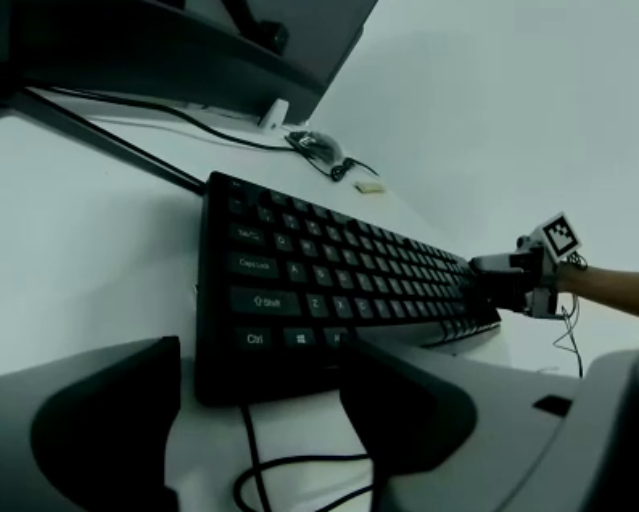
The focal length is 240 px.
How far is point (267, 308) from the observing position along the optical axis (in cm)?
10.7

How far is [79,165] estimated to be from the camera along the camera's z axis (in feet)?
0.361

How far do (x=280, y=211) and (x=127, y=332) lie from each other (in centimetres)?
10.1

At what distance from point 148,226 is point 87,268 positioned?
49 mm

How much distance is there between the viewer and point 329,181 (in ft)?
1.246

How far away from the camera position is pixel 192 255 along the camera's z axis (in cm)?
14.0

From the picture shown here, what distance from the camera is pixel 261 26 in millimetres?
138

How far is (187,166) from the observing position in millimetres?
188

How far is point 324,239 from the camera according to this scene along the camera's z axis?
14.4 cm

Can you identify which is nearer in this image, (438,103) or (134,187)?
(134,187)

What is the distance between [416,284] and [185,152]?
233 mm

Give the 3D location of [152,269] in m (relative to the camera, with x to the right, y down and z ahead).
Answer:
(-0.091, 0.010, 0.115)

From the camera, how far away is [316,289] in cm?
12.5

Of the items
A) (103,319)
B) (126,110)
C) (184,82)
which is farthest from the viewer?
(184,82)

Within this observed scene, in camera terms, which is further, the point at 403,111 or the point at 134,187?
the point at 403,111

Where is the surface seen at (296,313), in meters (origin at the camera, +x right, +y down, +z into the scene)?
(-0.010, 0.027, 0.113)

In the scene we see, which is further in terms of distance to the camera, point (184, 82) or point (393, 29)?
point (393, 29)

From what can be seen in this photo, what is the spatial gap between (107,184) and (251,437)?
0.576 ft

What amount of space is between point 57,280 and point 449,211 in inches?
28.50

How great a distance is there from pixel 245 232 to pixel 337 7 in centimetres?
24.0

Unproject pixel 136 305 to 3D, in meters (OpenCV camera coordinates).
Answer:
(-0.088, 0.028, 0.099)

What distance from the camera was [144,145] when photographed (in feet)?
0.540

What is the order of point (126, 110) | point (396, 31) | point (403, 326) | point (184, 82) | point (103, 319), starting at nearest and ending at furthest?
1. point (103, 319)
2. point (403, 326)
3. point (126, 110)
4. point (184, 82)
5. point (396, 31)
